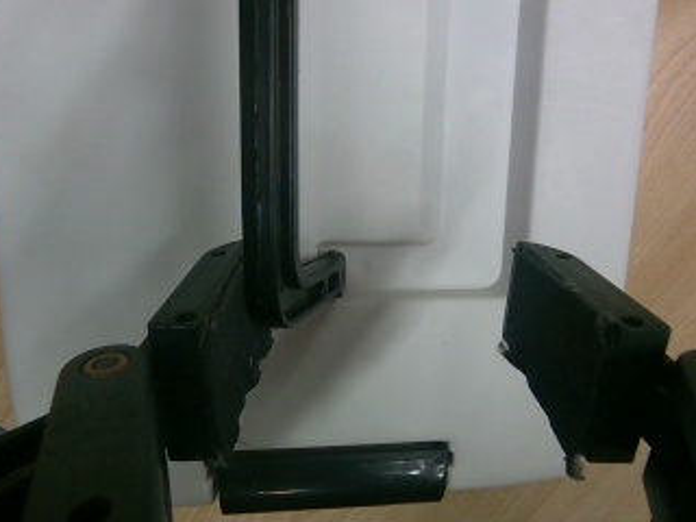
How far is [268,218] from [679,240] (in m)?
0.161

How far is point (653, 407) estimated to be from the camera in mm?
72

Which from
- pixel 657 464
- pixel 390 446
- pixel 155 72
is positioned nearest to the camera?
pixel 657 464

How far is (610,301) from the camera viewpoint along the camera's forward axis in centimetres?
7.6

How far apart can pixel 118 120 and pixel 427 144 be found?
8.4cm

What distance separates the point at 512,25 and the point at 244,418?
0.136m

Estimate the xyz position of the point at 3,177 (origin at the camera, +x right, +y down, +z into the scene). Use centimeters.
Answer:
(-9.0, -2.2, 12.2)

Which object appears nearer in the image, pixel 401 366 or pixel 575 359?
pixel 575 359

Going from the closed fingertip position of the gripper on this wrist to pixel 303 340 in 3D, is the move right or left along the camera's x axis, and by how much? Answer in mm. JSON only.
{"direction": "left", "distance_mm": 21}

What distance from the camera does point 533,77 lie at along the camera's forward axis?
131 millimetres

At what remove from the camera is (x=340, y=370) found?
141mm

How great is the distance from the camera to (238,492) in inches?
5.34

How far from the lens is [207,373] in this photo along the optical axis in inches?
2.72

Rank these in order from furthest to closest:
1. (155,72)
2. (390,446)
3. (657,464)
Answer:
(390,446)
(155,72)
(657,464)

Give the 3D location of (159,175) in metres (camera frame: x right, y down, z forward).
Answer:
(-0.051, -0.023, 0.127)

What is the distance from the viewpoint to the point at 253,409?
5.50 inches

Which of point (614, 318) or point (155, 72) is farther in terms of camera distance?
point (155, 72)

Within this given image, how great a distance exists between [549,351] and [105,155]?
0.117 m

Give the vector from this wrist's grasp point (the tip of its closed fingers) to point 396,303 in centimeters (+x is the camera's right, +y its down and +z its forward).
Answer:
(0.6, 0.5, 2.6)

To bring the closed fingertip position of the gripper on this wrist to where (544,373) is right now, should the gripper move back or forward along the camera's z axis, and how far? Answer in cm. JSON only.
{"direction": "back", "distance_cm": 2.7}

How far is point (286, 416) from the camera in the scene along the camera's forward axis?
14.1 cm

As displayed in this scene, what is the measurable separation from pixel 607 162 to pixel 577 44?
34mm

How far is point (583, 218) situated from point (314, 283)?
8.9cm

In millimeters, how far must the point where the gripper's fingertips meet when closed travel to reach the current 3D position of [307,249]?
31

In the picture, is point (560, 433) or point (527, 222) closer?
point (560, 433)

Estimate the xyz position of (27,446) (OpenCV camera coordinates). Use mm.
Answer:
(-45, 26, 66)

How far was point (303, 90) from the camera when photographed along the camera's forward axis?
5.07 inches
